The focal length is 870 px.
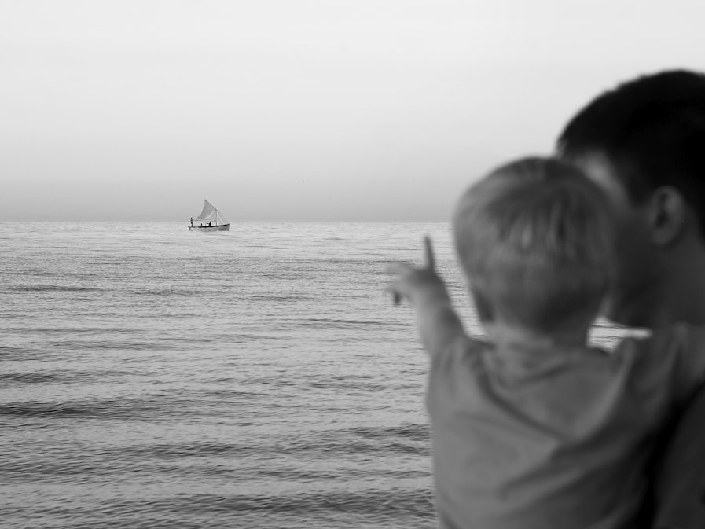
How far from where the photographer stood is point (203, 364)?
1816 centimetres

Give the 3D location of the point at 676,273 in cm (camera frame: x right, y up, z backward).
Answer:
(45, -1, -121)

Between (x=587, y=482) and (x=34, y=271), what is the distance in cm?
4335

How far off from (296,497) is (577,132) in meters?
8.87

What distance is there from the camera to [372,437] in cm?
1202

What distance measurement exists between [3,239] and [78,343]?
211 feet

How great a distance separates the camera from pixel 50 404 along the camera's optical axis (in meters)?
14.3

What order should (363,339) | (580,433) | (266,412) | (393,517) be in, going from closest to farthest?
(580,433) < (393,517) < (266,412) < (363,339)

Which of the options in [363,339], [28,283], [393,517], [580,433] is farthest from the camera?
[28,283]

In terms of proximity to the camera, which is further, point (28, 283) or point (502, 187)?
point (28, 283)

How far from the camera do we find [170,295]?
106ft

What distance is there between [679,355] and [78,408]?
1393cm

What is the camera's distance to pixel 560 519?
124 cm

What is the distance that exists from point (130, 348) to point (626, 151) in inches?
782

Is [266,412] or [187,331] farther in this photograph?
[187,331]

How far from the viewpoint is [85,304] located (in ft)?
94.2

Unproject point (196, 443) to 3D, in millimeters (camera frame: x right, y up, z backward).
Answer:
(-2140, -2464, -11937)

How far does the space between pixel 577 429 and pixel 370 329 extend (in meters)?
22.4

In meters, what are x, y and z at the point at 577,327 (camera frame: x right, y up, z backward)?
(0.33, -0.09, -1.27)

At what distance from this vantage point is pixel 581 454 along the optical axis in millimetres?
1222

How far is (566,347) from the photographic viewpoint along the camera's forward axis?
127 centimetres

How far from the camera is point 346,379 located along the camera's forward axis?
1642cm

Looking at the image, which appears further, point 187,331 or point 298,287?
point 298,287
